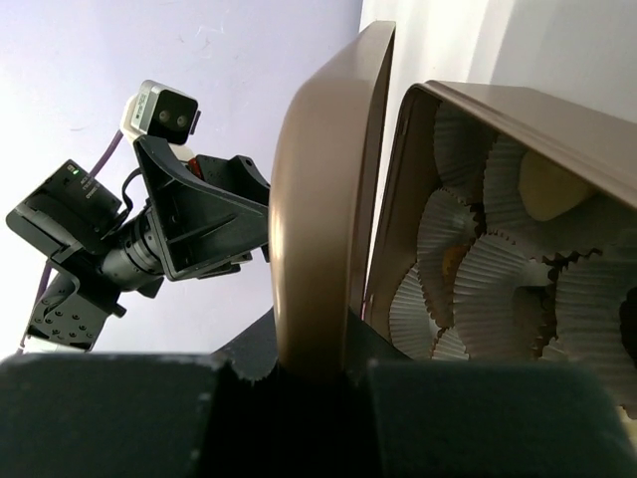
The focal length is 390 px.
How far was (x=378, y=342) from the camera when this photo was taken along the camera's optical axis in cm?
8.6

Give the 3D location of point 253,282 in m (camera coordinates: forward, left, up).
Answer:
(0.799, 0.137, -0.089)

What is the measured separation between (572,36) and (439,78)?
0.135 meters

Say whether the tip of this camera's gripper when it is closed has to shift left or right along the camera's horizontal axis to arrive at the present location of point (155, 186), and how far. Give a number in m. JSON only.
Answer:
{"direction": "left", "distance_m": 0.107}

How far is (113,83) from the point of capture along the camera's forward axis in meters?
0.560

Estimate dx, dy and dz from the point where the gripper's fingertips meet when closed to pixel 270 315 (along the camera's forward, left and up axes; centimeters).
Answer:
(-4.5, 1.1, -0.2)

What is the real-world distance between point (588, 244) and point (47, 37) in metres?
0.658

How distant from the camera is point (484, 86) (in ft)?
0.633

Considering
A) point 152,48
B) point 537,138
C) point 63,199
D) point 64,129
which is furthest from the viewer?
point 64,129

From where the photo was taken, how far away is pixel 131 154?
0.618 m

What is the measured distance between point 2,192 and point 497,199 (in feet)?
2.438

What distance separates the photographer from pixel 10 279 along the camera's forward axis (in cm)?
69.4

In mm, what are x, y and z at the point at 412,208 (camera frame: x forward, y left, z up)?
(252, -60, 19)

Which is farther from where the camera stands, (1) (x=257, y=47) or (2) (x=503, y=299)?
(1) (x=257, y=47)

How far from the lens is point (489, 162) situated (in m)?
0.182

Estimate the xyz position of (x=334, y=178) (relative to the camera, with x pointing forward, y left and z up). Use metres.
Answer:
(0.063, -0.002, 0.010)

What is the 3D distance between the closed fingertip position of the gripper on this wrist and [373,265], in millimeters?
127

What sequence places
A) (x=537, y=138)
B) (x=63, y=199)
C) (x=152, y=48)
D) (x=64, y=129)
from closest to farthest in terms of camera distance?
(x=537, y=138) < (x=63, y=199) < (x=152, y=48) < (x=64, y=129)

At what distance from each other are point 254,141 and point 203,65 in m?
0.134

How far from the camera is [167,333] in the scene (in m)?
0.840

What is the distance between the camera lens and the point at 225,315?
0.836m

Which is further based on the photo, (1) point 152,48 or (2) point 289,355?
(1) point 152,48

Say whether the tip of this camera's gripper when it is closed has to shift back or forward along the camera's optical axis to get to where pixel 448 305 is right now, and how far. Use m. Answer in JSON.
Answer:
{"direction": "forward", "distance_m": 0.077}

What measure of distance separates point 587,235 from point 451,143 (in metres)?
0.106

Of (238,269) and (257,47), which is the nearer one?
(238,269)

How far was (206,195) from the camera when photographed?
0.835 feet

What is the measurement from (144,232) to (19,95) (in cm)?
42.8
